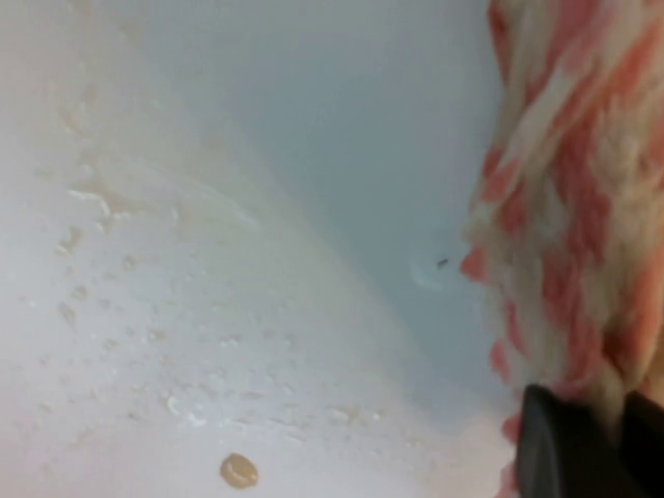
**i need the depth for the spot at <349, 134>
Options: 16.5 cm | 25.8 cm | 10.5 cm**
10.5 cm

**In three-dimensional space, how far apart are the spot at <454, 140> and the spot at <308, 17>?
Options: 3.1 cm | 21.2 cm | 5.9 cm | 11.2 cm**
3.1 cm

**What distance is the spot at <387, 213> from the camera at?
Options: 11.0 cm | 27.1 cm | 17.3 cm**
11.0 cm

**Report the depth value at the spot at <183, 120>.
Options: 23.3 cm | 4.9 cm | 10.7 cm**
10.7 cm

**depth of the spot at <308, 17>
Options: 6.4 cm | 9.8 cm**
9.8 cm

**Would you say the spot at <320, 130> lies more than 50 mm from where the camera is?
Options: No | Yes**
Yes

